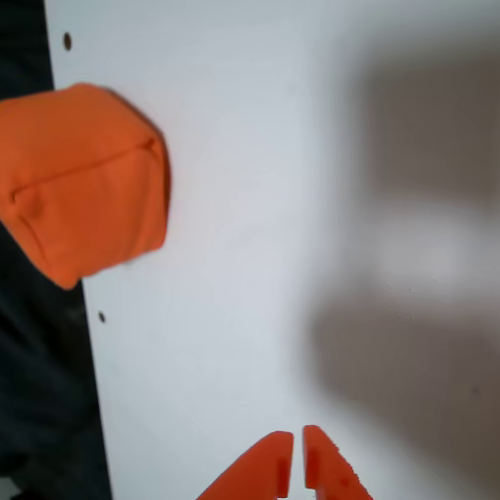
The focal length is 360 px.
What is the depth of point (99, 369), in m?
0.251
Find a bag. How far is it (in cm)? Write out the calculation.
Pixel: (71, 176)
Edge pixels: (40, 93), (118, 263)
Span in pixels = √((118 − 40)² + (263 − 93)²) = 187 px
True span ≈ 7.1 cm
Depth = focal length × true span ÷ span in pixels = 360 × 7.1 ÷ 187 = 13.7 cm
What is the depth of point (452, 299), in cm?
9.6
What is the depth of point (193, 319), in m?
0.165
